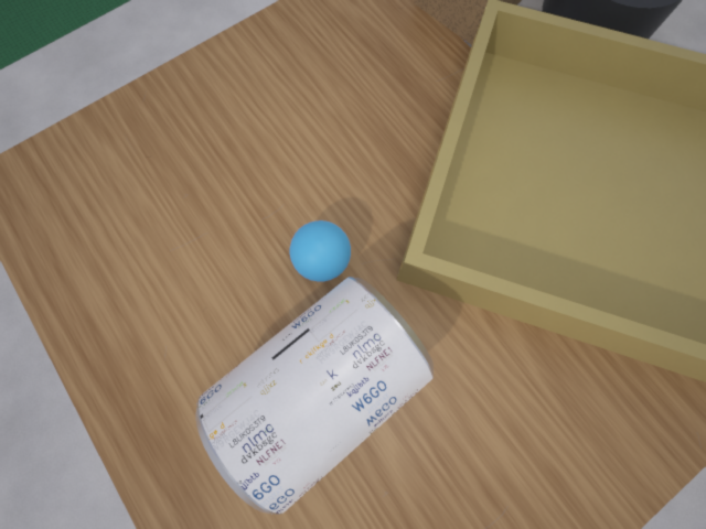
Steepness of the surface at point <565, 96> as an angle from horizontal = 0 deg
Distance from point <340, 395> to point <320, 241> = 94 mm
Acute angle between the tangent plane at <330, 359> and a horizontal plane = 7 deg
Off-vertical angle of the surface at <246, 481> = 70 deg
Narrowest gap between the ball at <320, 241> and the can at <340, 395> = 11 mm
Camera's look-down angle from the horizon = 74 deg
